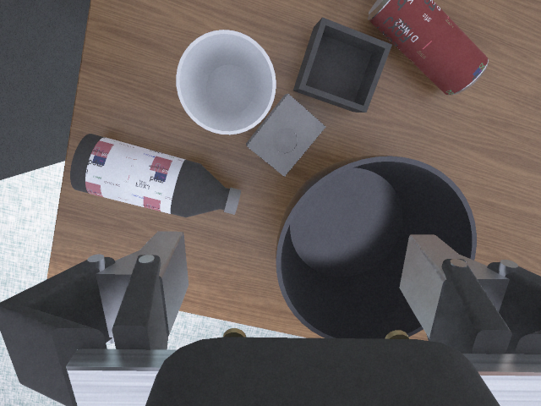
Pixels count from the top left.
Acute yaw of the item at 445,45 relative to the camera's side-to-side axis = 38°
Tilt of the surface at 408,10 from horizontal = 14°
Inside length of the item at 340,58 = 6.8 centimeters
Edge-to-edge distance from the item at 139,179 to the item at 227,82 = 5.3 centimeters
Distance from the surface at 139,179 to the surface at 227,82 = 14.8 centimeters
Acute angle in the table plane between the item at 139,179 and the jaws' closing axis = 16°
